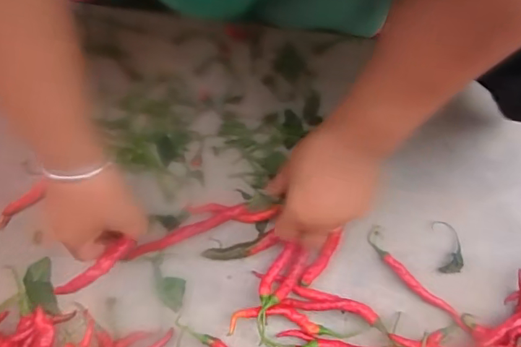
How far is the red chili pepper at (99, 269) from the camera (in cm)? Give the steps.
Opposite edges: (59, 295), (128, 238)
True size ≈ 8.0 cm
Size in pixels = √((128 - 59)² + (295 - 238)²) = 89 px
Focal length ≈ 480 px
Distance from the camera = focal length · true size / size in pixels = 480 · 8.0 / 89 = 43.1 cm
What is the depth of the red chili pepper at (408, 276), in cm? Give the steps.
Opposite edges: (371, 229), (467, 331)
True size ≈ 14.6 cm
Size in pixels = √((467 - 371)² + (331 - 229)²) = 140 px
Distance from the camera = focal length · true size / size in pixels = 480 · 14.6 / 140 = 50.1 cm
